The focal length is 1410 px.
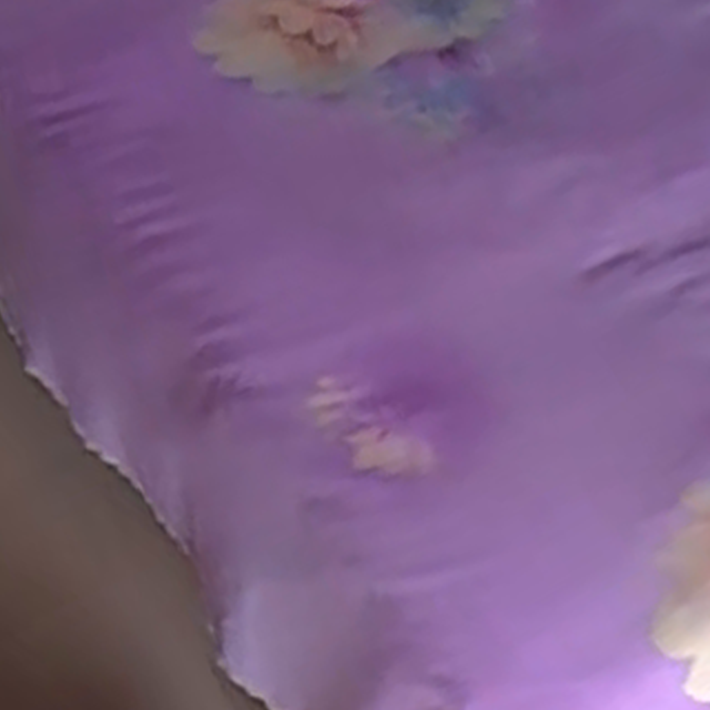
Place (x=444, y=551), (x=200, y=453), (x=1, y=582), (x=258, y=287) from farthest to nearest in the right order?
(x=1, y=582) → (x=200, y=453) → (x=258, y=287) → (x=444, y=551)

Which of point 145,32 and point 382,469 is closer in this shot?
point 382,469

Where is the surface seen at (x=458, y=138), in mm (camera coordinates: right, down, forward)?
(77, -162, 1057)

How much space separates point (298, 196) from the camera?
39.78 inches

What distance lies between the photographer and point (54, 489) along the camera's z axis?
4.956 ft

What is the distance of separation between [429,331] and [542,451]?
0.367ft

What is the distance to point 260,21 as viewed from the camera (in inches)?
44.65

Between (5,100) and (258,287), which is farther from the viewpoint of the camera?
(5,100)

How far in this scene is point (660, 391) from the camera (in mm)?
926

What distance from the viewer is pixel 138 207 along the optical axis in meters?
1.01

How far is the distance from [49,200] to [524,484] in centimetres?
52.0

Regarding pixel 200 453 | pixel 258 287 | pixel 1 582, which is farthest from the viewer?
pixel 1 582

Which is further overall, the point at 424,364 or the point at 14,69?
the point at 14,69

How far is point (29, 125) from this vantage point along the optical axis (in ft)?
3.65

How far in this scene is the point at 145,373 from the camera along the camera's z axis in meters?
1.12

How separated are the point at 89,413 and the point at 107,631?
0.34m

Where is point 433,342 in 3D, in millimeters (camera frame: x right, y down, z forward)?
(51, -9, 937)

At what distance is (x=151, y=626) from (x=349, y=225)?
0.67 meters

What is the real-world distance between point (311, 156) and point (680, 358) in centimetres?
29.6

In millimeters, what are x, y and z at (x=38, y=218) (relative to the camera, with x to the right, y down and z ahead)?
(-280, -120, 1228)

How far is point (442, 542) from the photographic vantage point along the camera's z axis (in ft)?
2.81

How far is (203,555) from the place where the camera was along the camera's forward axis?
118.4cm

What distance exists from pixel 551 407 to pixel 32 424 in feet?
2.47
